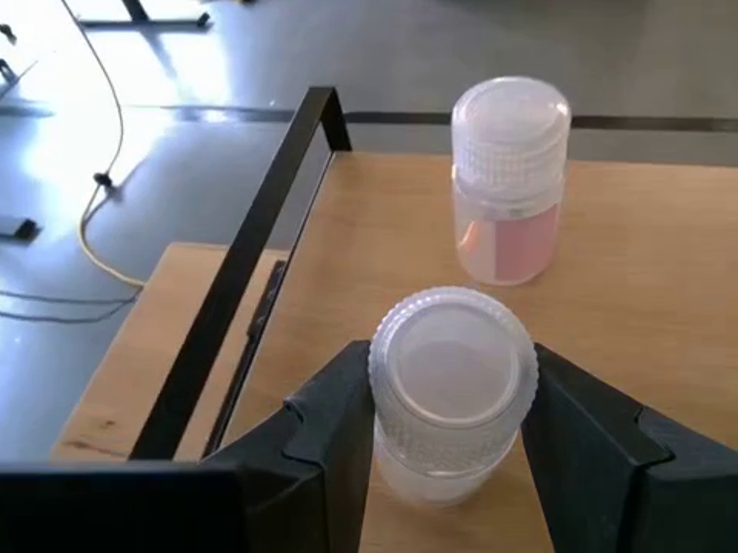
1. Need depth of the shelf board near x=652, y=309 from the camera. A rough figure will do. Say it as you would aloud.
Fifteen centimetres.
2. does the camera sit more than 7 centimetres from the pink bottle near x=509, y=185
Yes.
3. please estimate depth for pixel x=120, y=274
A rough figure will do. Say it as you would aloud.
One hundred sixty-four centimetres.
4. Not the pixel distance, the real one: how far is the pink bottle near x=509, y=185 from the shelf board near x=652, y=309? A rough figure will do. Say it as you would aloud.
Seven centimetres.
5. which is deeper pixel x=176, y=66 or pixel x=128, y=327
Pixel x=176, y=66.
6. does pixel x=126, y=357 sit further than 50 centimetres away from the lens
No.
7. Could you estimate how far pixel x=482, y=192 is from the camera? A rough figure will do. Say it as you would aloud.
Fourteen centimetres.
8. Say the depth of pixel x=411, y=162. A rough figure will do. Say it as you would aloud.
Twenty-two centimetres.
